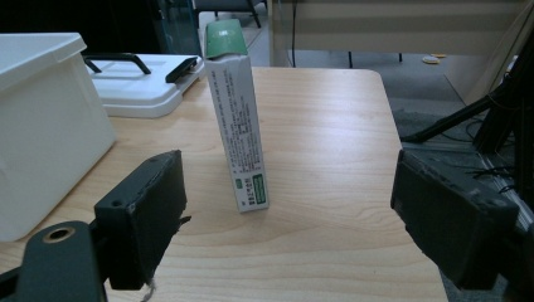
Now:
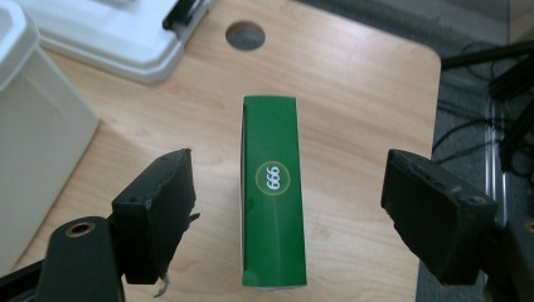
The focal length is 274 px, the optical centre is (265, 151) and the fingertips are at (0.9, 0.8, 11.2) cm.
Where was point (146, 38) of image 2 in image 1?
[153, 87]
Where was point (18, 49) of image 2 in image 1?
[69, 48]
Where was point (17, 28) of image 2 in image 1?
[72, 38]
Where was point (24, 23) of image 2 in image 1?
[78, 37]
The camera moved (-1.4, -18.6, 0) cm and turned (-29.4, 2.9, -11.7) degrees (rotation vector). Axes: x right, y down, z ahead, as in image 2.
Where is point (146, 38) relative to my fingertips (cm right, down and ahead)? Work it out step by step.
Same point in image 1: (153, 87)
Lens distortion: small
Corrected for the turn = (153, 87) rotated by (29.4, -2.9, 11.7) degrees = (132, -141)
Disparity in y = -141 - 38 = -179 px
Pixels from centre = -141 - 151 = -292 px
Depth = (focal length · move down - pixels from centre · move ahead) / disparity = (274 · (-18.6) - (-292) · 0) / (-179) = (-5096.4 - 0) / (-179) = -5096.4 / (-179) = 28.5 cm
Right of the camera ≈ -12.5 cm
Down from the camera ≈ -11.9 cm
Offset = (right, down, depth) - fingertips = (-12.5, -11.9, 28.5) - (0.9, 0.8, 11.2) = (-13.4, -12.7, 17.3) cm
Between the fingers? no
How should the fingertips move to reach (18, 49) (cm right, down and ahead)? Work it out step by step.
Same point in image 1: (69, 48)
Lens distortion: small
Corrected for the turn = (69, 48) rotated by (29.4, -2.9, 11.7) degrees = (-9, -266)
Disparity in y = -266 - 49 = -315 px
Pixels from centre = -266 - 151 = -417 px
Depth = (focal length · move down - pixels from centre · move ahead) / disparity = (274 · (-18.6) - (-417) · 0) / (-315) = (-5096.4 - 0) / (-315) = -5096.4 / (-315) = 16.2 cm
Right of the camera = (x - centre x) · depth / focal length = (18 - 265) · 16.2 / 274 = -14.6 cm
Down from the camera = (y - centre y) · depth / focal length = (49 - 151) · 16.2 / 274 = -6.0 cm
Offset = (right, down, depth) - fingertips = (-14.6, -6.0, 16.2) - (0.9, 0.8, 11.2) = (-15.5, -6.8, 5.0) cm
Between the fingers? no
